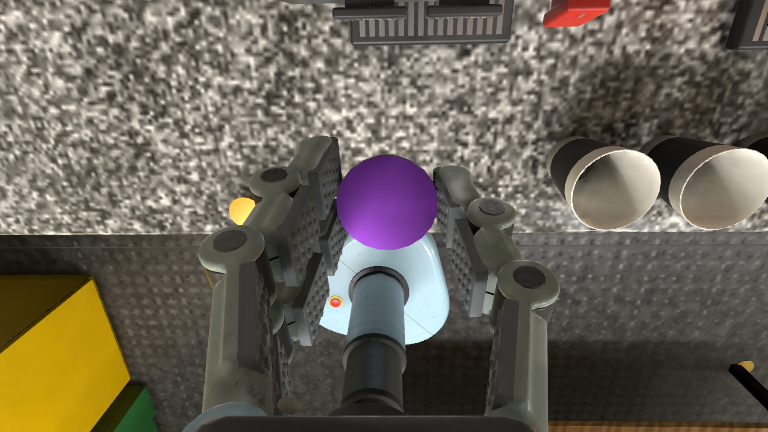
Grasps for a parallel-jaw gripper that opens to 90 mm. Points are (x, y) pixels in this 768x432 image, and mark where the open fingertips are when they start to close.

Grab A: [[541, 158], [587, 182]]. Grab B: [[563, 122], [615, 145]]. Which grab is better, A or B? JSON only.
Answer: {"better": "A", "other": "slips"}

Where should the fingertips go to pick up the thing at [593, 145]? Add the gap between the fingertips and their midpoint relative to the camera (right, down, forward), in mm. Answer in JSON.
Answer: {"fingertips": [[542, 195], [609, 127]], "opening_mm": 82, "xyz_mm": [178, -50, 369]}

